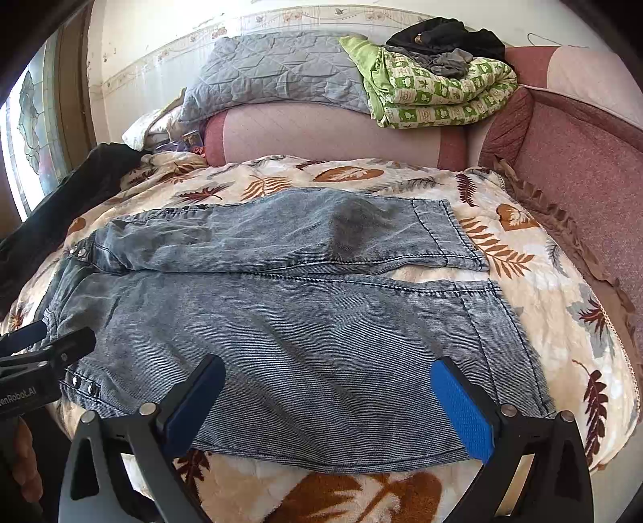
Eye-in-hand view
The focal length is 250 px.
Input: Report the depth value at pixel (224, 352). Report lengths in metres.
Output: Around 0.18 metres.
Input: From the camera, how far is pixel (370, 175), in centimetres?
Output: Somewhere near 48 centimetres.
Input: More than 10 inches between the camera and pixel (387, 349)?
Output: No.
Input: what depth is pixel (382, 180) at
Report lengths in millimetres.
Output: About 458 millimetres from the camera.
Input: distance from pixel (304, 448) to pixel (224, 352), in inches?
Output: Looks like 4 inches.
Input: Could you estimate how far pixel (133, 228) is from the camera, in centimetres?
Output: Its depth is about 26 centimetres.
